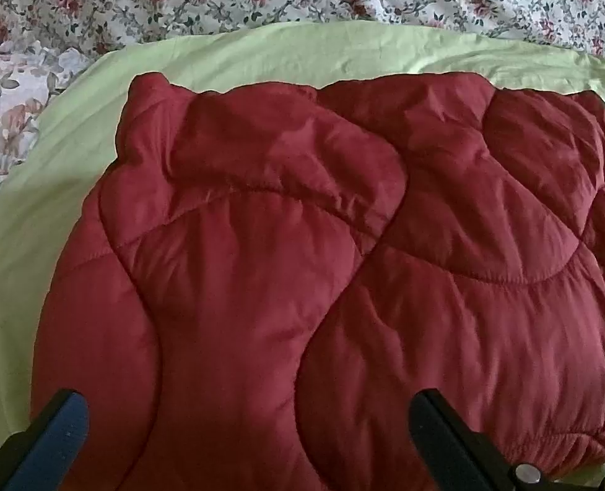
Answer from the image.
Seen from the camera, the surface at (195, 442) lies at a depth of 13.1cm.
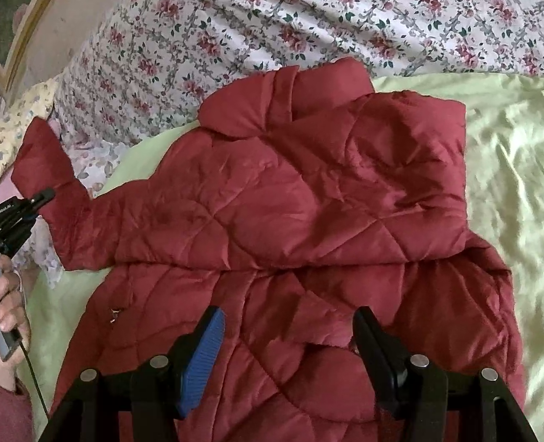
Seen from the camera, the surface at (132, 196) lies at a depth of 35.6cm.
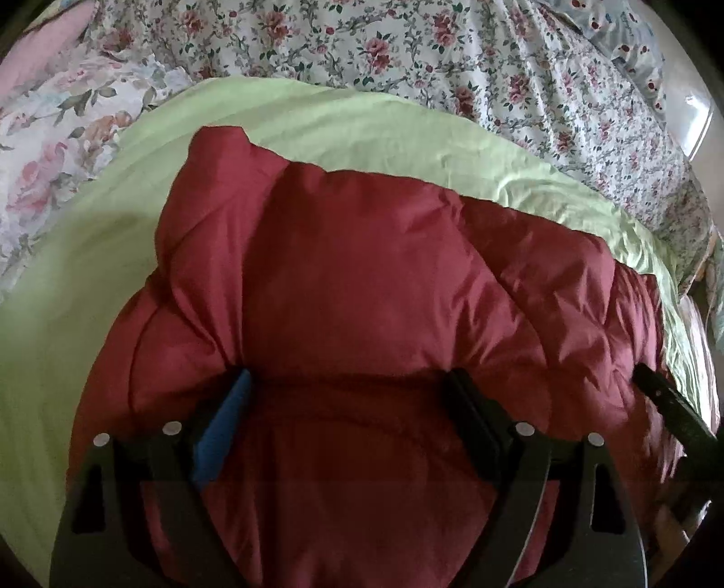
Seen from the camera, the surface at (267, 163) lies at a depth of 11.6cm.
